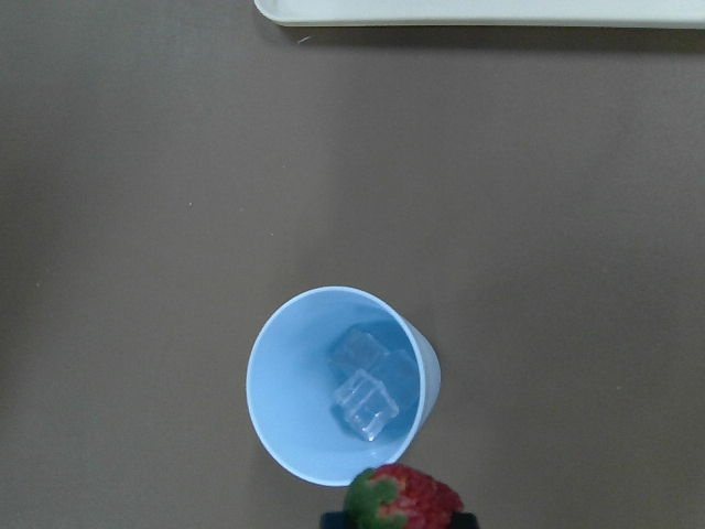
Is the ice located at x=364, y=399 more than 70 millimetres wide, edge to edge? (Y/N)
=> N
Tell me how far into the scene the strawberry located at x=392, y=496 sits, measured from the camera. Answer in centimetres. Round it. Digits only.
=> 13
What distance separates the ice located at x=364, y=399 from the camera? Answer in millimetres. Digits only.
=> 252
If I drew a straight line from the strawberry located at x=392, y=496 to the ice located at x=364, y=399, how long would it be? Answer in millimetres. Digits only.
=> 118
